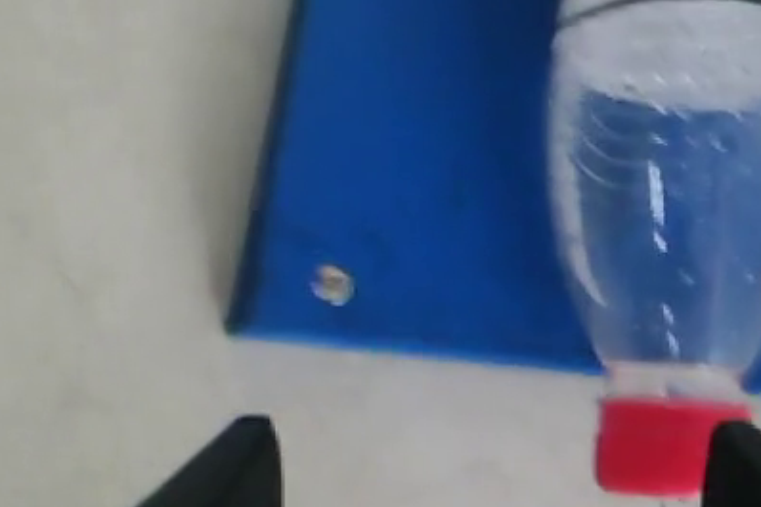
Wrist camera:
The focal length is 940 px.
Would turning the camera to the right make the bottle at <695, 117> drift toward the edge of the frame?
No.

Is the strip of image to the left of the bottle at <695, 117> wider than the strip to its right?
Yes.

